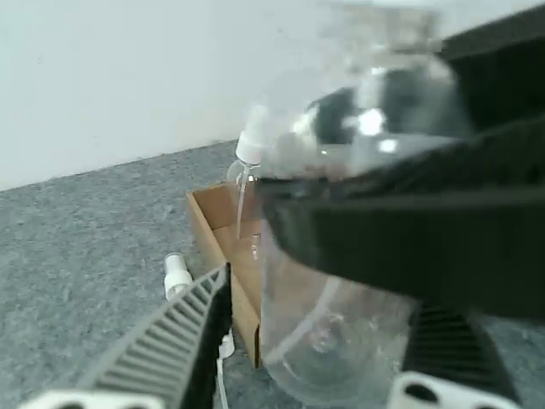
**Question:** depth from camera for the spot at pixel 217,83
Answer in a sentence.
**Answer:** The camera sees the spot at pixel 217,83 at a depth of 57.8 cm.

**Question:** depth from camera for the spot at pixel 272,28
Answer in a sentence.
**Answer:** The camera sees the spot at pixel 272,28 at a depth of 56.1 cm.

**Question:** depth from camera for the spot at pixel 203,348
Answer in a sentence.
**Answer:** The camera sees the spot at pixel 203,348 at a depth of 9.1 cm.

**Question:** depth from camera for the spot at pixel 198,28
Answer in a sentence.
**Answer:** The camera sees the spot at pixel 198,28 at a depth of 51.7 cm.

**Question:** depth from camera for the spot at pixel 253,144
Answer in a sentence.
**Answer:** The camera sees the spot at pixel 253,144 at a depth of 31.5 cm.

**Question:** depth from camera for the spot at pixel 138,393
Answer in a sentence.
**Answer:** The camera sees the spot at pixel 138,393 at a depth of 7.5 cm.

